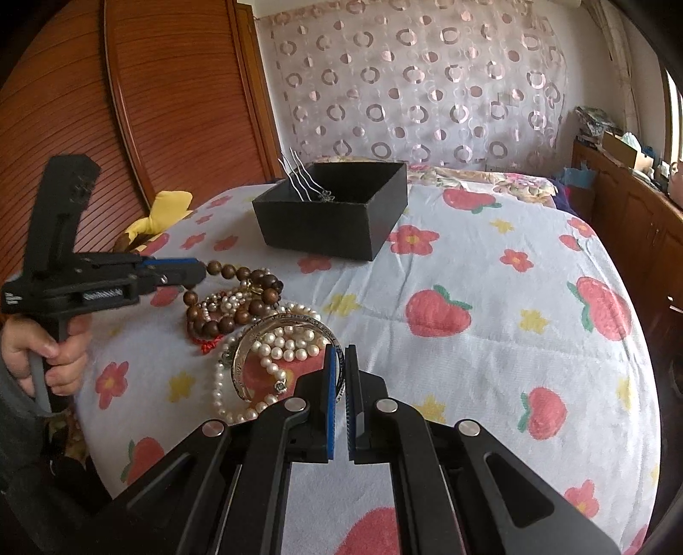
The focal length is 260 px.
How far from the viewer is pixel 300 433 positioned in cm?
6.9

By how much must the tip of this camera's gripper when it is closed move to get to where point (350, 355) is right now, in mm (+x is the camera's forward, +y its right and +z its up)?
(-19, 3, 8)

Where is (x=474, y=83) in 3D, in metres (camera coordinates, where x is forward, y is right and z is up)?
(1.218, 0.922, 1.409)

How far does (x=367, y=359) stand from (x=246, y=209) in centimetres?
32.4

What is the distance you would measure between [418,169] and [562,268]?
116.4 cm

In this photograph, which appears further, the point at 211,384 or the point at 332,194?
the point at 332,194

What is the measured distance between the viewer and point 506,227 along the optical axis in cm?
24.6

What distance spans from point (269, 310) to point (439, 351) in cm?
12.5

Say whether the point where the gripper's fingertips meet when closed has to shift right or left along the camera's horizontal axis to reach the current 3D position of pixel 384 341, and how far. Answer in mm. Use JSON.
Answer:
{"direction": "right", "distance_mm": 28}

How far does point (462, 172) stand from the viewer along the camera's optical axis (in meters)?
1.081

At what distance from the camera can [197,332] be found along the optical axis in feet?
0.618

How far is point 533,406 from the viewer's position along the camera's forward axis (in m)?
0.110

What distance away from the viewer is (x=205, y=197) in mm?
947

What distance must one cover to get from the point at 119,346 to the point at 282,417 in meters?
0.247

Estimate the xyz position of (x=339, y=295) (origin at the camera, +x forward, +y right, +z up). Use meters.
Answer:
(0.206, -0.001, -0.006)

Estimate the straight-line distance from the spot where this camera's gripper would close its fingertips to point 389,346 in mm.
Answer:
45

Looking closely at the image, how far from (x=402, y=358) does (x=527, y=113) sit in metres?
2.061

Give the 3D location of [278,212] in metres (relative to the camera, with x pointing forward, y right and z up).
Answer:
(0.237, -0.059, 0.071)

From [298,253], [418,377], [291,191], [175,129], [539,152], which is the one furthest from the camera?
[539,152]

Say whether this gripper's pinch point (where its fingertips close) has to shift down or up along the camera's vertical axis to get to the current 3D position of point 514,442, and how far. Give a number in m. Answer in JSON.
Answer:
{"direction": "down", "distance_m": 0.046}

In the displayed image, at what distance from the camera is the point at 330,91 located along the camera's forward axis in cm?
162.0

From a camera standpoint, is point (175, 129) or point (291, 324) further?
point (175, 129)

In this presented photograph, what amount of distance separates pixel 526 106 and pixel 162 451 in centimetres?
221.6

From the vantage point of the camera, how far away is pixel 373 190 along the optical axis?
299 mm

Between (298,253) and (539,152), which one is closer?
(298,253)

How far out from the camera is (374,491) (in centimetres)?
9.8

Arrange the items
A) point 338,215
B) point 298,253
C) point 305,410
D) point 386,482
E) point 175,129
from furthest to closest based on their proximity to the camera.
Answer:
point 175,129
point 298,253
point 338,215
point 386,482
point 305,410
